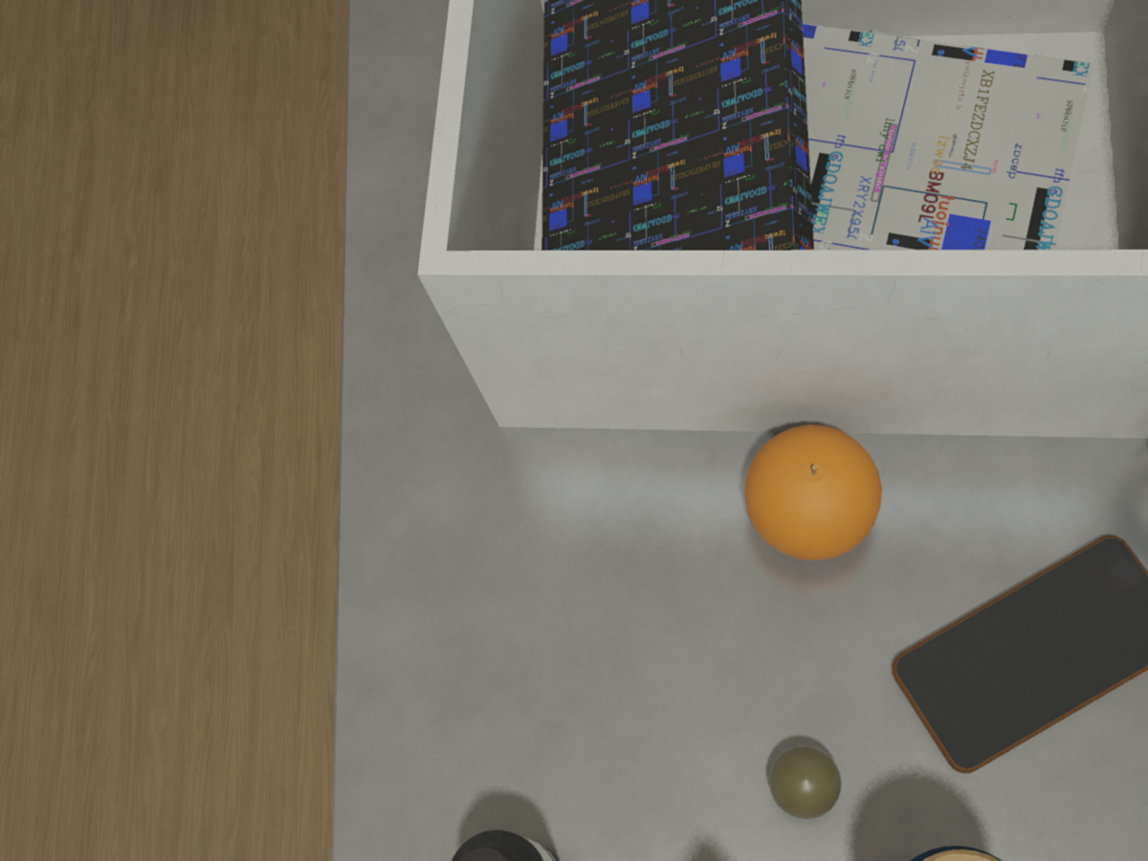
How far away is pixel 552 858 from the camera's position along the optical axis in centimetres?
77.6

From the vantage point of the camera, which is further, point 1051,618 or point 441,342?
point 441,342

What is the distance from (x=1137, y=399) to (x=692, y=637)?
11.32 inches

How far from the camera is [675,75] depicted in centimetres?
78.6

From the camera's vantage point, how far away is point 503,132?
2.715 ft

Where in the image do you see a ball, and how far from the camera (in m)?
[805,782], 0.758 m

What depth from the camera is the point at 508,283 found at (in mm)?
694

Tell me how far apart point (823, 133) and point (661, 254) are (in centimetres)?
18.4

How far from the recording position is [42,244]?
191.5 cm

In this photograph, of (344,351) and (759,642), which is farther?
(344,351)

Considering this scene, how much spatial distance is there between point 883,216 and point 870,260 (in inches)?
5.16

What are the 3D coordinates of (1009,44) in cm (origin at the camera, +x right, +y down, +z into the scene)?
(29.3, -25.9, 93.8)

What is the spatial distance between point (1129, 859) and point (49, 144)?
1.72 meters

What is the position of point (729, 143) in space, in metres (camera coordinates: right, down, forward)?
(0.084, -0.155, 0.753)

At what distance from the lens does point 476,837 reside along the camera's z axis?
730 millimetres

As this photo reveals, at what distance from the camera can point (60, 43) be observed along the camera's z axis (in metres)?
2.03

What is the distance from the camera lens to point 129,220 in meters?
1.91
